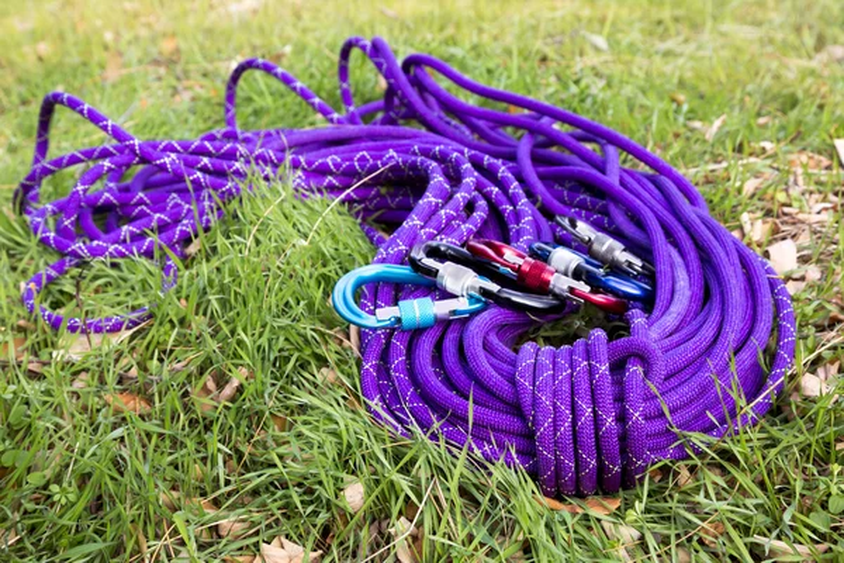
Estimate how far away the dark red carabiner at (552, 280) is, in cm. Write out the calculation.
Opposite edges: (467, 242), (616, 313)
Real size ≈ 11.0 cm
Size in the image = √((616 - 467)² + (313 - 242)²) = 165 px
Focal length ≈ 860 px
Distance from the camera = focal length · real size / size in the image = 860 · 11.0 / 165 = 57.3 cm
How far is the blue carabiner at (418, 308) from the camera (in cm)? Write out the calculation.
Opposite edges: (331, 296), (486, 300)
Real size ≈ 10.1 cm
Size in the image = √((486 - 331)² + (300 - 296)²) = 155 px
Distance from the camera = focal length · real size / size in the image = 860 · 10.1 / 155 = 56.0 cm
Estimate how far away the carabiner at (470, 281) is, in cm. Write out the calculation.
Opposite edges: (416, 244), (543, 311)
Real size ≈ 9.6 cm
Size in the image = √((543 - 416)² + (311 - 244)²) = 144 px
Distance from the camera = focal length · real size / size in the image = 860 · 9.6 / 144 = 57.3 cm
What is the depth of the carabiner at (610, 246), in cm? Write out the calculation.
Opposite edges: (555, 216), (652, 277)
Real size ≈ 8.0 cm
Size in the image = √((652 - 555)² + (277 - 216)²) = 115 px
Distance from the camera = focal length · real size / size in the image = 860 · 8.0 / 115 = 59.8 cm
